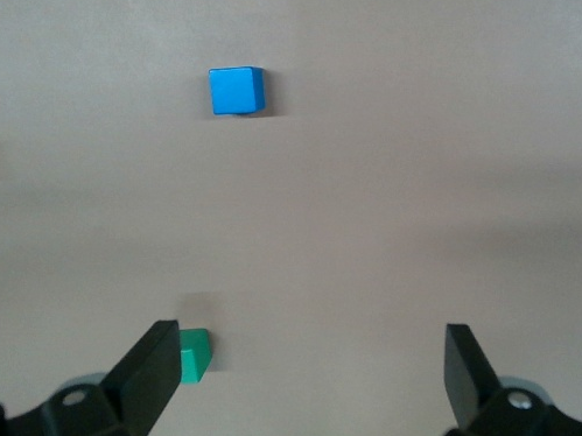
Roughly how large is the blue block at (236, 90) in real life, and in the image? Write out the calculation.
Physical size ≈ 6.1 cm
Edge pixels: (210, 93), (265, 88)
Apparent size = √((265 - 210)² + (93 - 88)²) = 55 px
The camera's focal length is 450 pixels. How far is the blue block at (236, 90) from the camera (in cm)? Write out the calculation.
Depth = focal length · physical size / apparent size = 450 · 6.1 / 55 = 49.9 cm
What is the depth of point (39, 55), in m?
0.534
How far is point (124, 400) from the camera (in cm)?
11.4
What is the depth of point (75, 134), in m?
0.553
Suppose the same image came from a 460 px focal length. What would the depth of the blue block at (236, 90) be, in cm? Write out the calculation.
Depth = focal length · physical size / apparent size = 460 · 6.1 / 55 = 51.0 cm
